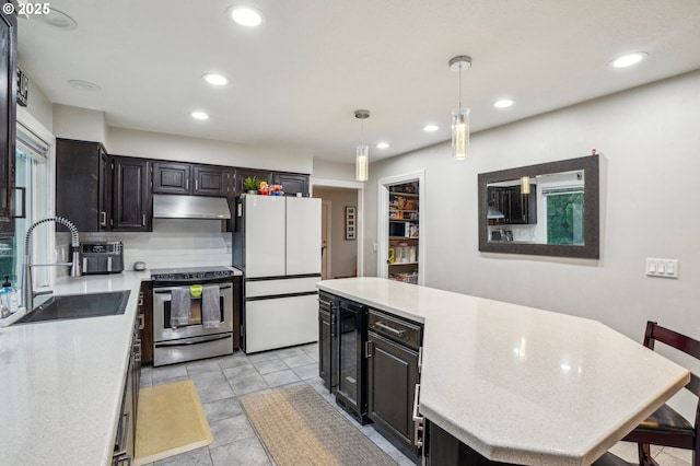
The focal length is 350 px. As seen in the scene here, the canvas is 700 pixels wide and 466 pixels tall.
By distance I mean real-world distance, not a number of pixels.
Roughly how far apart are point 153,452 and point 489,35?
3.18 meters

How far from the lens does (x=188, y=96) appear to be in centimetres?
289

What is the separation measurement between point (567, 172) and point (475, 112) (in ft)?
3.06

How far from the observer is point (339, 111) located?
10.5 feet

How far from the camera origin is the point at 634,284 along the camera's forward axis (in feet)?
8.50

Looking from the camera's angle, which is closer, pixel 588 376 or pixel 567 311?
pixel 588 376

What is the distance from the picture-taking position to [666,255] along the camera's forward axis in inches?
96.0

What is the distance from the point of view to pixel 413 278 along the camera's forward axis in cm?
567

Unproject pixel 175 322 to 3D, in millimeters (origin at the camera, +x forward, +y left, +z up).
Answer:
(3592, 1767, -903)

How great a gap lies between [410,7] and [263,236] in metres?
2.86

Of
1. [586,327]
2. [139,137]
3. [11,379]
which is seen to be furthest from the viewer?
[139,137]

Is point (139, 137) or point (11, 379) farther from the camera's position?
point (139, 137)

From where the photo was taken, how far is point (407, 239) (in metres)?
5.71

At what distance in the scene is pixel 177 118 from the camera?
3.45m

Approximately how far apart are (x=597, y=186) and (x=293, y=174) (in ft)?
11.1

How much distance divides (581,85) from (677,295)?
1594 millimetres

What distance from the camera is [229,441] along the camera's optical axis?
7.70ft

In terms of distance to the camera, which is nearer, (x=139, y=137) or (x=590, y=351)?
(x=590, y=351)

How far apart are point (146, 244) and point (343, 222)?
4483mm

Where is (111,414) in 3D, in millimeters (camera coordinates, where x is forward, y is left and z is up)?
(957, 645, -488)

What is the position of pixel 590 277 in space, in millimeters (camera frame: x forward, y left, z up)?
(2846, -1926, -355)

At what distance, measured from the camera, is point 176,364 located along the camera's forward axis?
144 inches

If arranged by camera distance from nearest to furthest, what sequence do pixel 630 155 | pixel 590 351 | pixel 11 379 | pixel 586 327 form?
pixel 11 379 → pixel 590 351 → pixel 586 327 → pixel 630 155
